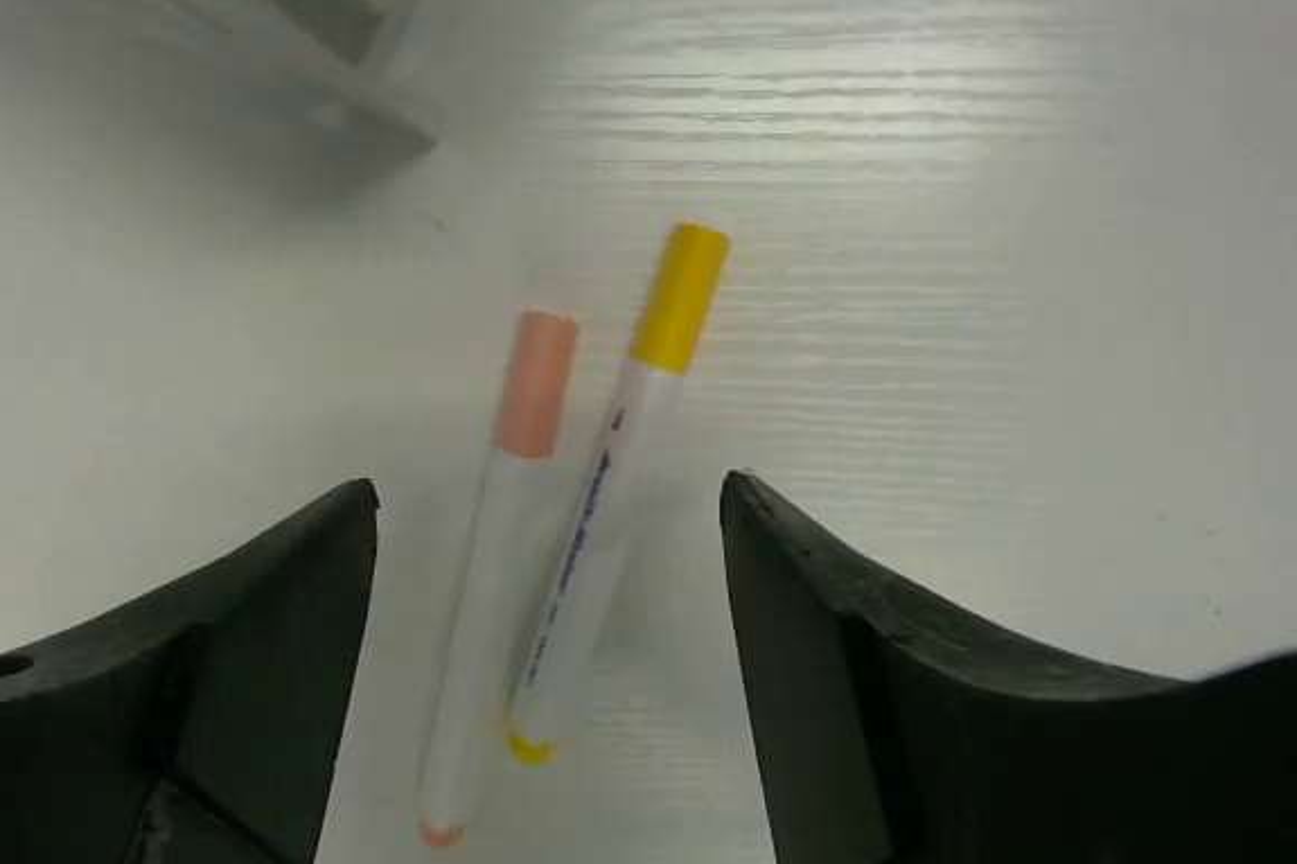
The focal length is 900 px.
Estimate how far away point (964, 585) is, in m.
0.192
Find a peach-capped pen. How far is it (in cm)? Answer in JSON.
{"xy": [468, 736], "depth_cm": 19.8}
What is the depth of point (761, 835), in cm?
20.0
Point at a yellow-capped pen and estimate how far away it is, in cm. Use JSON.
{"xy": [682, 292], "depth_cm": 18.6}
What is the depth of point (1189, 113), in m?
0.181
